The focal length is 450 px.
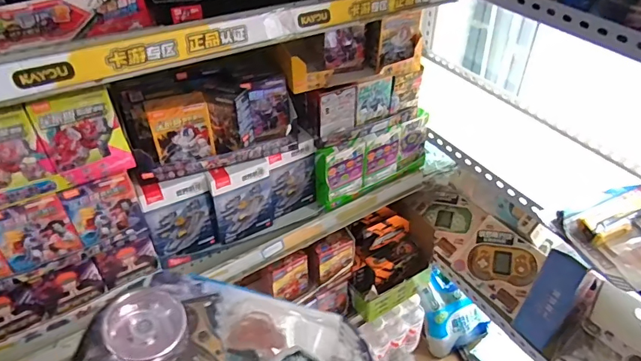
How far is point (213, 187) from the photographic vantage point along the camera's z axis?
0.675 metres

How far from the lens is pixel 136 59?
467 millimetres

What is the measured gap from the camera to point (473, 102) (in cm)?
108.1

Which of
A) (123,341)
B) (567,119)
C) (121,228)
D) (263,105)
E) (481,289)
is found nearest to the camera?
(123,341)

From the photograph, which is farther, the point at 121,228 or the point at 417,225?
the point at 417,225

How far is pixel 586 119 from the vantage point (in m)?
0.975

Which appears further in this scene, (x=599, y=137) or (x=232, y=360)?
(x=599, y=137)

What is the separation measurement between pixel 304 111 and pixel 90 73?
0.347 meters

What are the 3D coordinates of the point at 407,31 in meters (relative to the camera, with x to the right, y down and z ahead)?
(0.138, -0.236, 0.689)

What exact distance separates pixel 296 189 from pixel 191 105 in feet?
0.813

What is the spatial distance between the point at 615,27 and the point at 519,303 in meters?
0.583

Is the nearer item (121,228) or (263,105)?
(121,228)

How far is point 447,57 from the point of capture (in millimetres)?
1269

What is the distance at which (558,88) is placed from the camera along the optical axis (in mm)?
1032

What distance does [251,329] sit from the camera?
0.422m

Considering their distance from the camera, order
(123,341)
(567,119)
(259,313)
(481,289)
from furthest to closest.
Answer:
(567,119) → (481,289) → (259,313) → (123,341)

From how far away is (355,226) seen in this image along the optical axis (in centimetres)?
98.8

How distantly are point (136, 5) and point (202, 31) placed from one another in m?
0.067

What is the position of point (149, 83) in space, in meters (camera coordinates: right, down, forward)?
(-0.240, -0.139, 0.666)

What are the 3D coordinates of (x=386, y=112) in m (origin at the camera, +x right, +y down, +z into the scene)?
(0.119, -0.121, 0.782)

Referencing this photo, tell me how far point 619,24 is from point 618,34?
0.012 m

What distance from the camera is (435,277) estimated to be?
1246 mm

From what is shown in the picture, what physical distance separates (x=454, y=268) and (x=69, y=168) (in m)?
0.753
